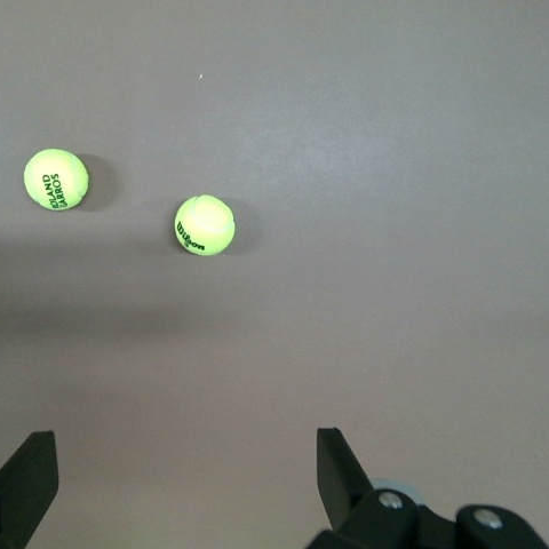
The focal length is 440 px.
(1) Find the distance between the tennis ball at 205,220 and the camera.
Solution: Maybe 47.4 cm.
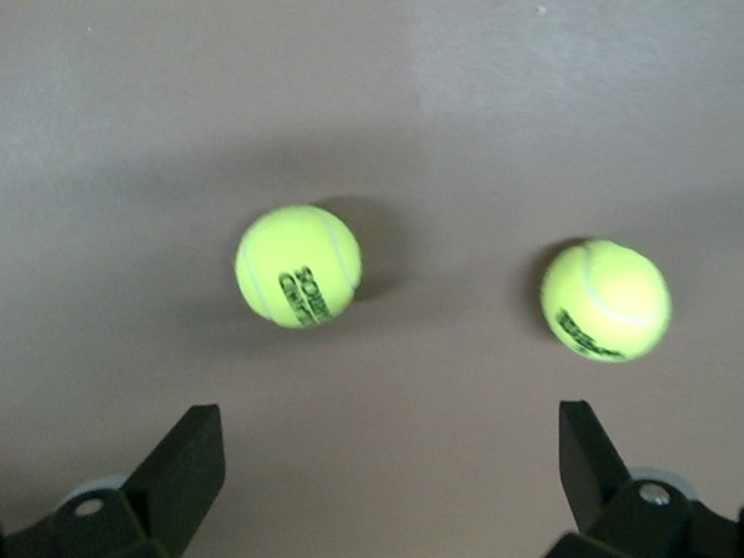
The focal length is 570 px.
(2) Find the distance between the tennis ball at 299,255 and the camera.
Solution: Maybe 29.2 cm.
